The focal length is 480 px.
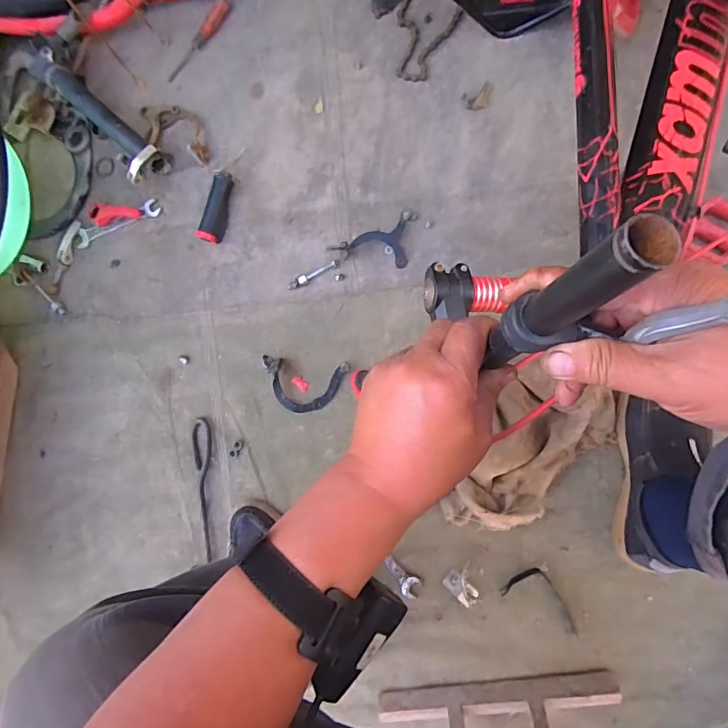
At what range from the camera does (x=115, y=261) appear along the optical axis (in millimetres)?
746

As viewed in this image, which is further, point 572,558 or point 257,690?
point 572,558

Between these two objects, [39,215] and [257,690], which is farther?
[39,215]

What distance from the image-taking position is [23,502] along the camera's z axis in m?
0.781

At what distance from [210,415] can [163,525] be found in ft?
0.641

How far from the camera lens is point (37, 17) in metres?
0.702

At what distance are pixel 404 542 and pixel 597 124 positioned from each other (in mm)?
572

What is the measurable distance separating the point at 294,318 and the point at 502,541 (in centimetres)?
43.9

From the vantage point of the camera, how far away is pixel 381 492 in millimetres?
281

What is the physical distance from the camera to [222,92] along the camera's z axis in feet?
2.359

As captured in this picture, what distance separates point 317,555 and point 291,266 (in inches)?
20.50

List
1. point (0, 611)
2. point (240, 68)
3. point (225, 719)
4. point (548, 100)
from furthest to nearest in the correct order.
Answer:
point (0, 611) > point (240, 68) > point (548, 100) > point (225, 719)

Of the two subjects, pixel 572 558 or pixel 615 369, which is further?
pixel 572 558

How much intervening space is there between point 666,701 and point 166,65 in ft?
3.720

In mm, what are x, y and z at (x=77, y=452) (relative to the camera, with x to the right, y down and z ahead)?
(-463, 143, 775)

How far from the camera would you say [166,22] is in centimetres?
72.1

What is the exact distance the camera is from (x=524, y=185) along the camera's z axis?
660 mm

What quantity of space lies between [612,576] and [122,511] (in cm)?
73.5

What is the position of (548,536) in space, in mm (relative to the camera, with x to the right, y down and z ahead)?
(253, 237, 660)

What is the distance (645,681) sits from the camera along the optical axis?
0.629m

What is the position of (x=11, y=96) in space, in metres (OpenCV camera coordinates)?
(-0.554, -0.420, 0.754)

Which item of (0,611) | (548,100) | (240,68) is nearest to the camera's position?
(548,100)

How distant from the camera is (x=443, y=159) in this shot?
26.76 inches
